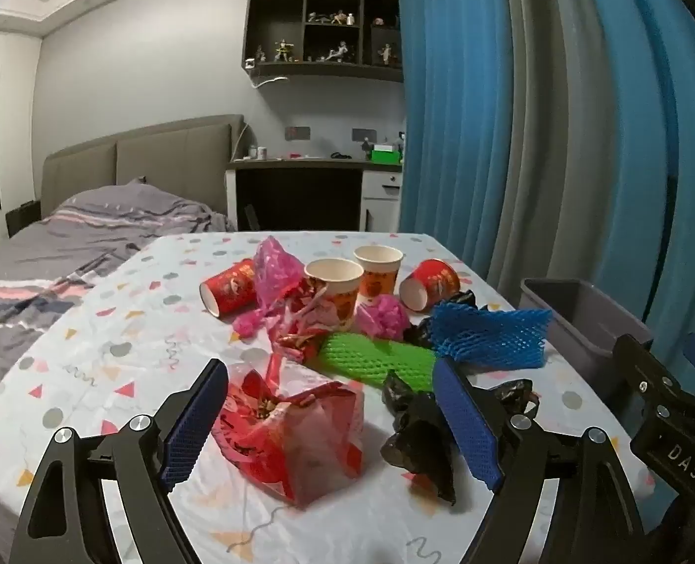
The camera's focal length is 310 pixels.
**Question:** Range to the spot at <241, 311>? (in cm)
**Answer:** The spot at <241, 311> sits about 40.4 centimetres away.

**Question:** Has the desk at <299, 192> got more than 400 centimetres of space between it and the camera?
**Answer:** no

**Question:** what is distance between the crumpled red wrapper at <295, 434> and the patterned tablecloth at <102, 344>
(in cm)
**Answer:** 31.2 centimetres or so.

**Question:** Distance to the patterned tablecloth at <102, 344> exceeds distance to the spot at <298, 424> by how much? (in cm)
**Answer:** My estimate is 10.6 centimetres.

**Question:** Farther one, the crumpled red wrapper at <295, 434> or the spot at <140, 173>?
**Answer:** It's the spot at <140, 173>.

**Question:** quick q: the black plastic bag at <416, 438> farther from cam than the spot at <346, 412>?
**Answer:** no

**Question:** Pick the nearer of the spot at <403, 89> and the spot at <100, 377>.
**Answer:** Closer: the spot at <100, 377>

